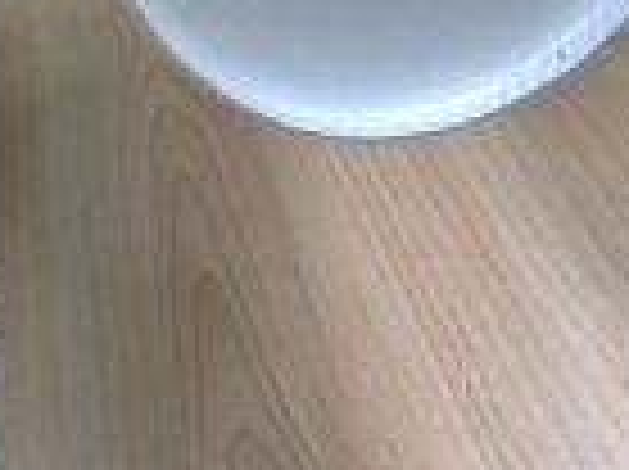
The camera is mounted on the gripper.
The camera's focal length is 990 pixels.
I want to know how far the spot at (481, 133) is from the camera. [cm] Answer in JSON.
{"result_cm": 31.7}
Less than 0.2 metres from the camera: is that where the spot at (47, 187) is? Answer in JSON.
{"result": false}
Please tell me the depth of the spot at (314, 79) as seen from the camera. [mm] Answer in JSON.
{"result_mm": 95}
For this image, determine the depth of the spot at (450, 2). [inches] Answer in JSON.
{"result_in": 3.7}
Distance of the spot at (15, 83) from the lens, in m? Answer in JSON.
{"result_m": 0.384}
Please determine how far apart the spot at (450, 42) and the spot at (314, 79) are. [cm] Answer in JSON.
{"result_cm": 1.3}
